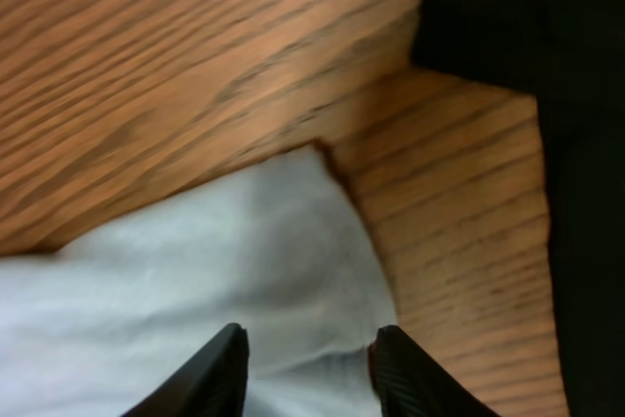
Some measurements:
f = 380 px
quick check: the black cloth at [587, 52] left or right of the tool tip
Answer in a sentence.
The black cloth at [587, 52] lies to the gripper's right.
Are you pointing at the fabric at [75, 324] closely enough that the miss is under 5 centimeters?
nope
For alignment with the black cloth at [587, 52], how much vertical motion in the tool frame does the gripper need? Answer in a sentence.
From the hand camera's perspective, the black cloth at [587, 52] is offset from the gripper centerline by 6.7 centimeters up.
Distance the end effector must still advance to come level with the black cloth at [587, 52]? Answer in a sentence.
The remaining forward travel before the fingers are even with the black cloth at [587, 52] is 3.4 centimeters.
If the end effector travels 3 centimeters straight along where it's pointed, does it stop short of the fabric at [75, 324]?
yep
